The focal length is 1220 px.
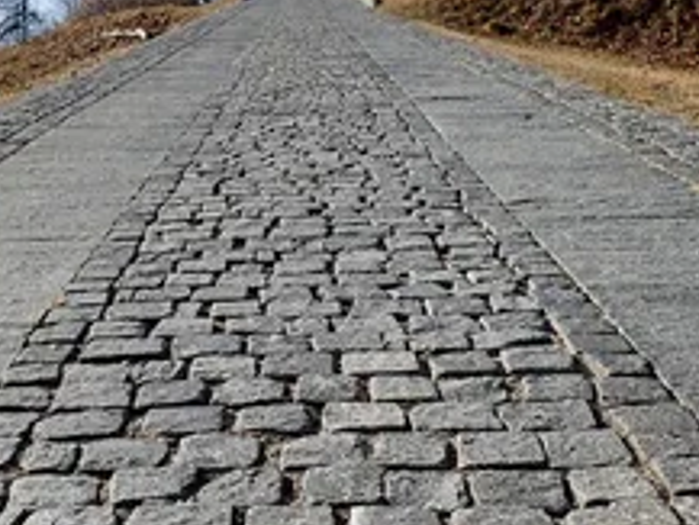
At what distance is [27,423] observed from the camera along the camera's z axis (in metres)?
3.62

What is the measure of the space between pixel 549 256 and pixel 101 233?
7.45ft

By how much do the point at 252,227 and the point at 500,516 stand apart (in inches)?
140

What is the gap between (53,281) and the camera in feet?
17.3

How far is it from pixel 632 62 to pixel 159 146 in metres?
12.0

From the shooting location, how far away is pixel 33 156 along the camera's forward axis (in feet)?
29.1

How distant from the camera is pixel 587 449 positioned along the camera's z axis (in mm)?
3450

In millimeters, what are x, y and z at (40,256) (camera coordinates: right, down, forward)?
(-1475, -32, 5770)

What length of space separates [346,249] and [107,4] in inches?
1763

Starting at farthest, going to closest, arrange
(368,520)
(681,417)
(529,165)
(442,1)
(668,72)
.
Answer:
(442,1) > (668,72) > (529,165) > (681,417) > (368,520)

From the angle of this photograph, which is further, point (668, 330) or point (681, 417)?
point (668, 330)

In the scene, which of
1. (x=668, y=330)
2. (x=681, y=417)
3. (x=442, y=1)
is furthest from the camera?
(x=442, y=1)

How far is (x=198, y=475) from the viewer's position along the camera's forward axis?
3257mm

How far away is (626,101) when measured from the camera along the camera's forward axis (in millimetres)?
11773

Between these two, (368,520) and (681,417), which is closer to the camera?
(368,520)

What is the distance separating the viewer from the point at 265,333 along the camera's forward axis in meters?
4.51

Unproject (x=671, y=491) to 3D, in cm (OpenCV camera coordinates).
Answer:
(79, 56, 317)

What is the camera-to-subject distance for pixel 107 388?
3920 mm

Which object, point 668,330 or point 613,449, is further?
point 668,330

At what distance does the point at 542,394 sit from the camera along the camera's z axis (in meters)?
3.87

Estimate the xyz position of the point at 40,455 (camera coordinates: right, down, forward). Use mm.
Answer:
(-850, 524, 3381)

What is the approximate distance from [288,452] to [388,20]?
69.2 feet

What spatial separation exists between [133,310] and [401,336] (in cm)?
110
